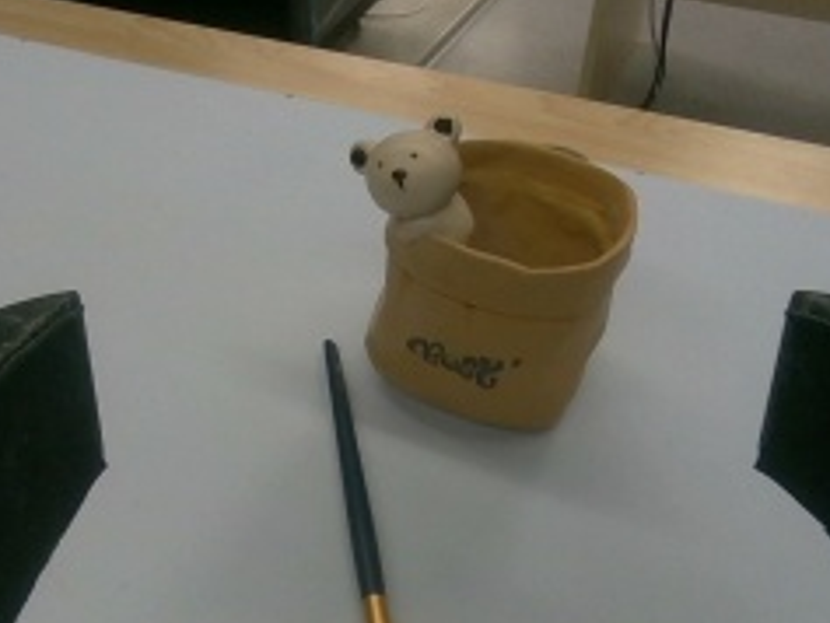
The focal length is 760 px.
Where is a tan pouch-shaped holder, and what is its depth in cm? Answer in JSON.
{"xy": [499, 281], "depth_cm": 22.2}
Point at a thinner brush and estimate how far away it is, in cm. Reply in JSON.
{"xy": [362, 526], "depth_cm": 24.1}
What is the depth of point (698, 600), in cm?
22.4
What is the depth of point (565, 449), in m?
0.265
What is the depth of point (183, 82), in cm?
45.5
